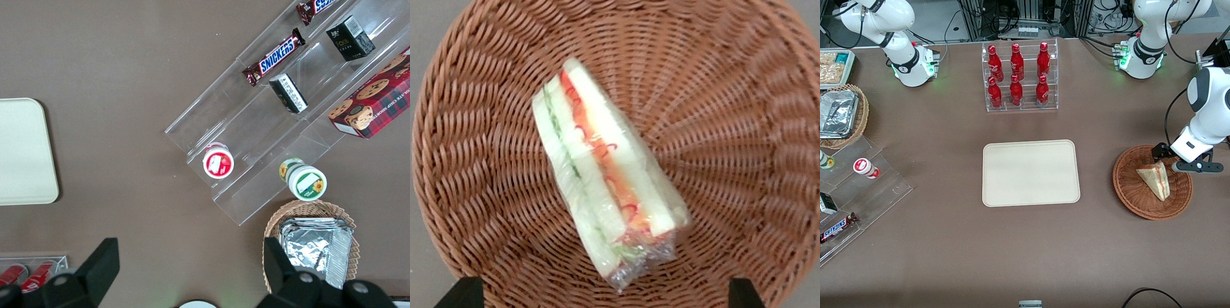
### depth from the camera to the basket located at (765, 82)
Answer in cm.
29.7

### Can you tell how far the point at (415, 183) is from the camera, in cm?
29.4

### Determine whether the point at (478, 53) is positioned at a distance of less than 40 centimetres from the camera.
yes

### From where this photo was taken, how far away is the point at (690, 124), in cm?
31.1

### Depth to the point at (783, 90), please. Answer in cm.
28.6

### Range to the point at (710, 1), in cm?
27.5

